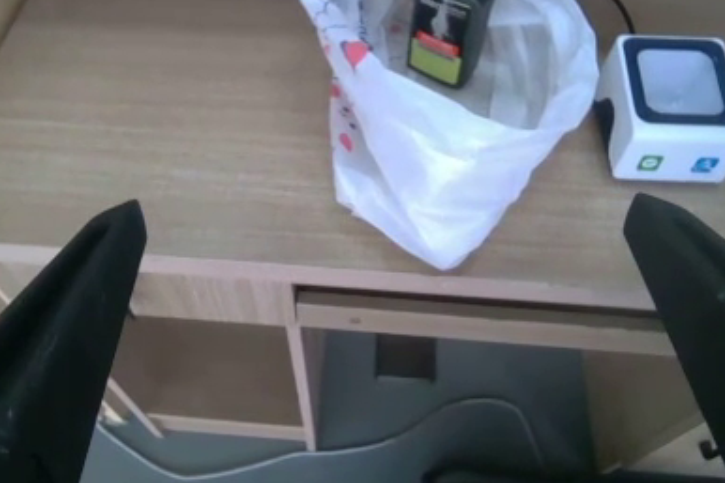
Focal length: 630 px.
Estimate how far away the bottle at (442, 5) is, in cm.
51.4
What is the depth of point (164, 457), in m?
1.078
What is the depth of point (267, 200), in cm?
50.4
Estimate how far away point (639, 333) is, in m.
0.544
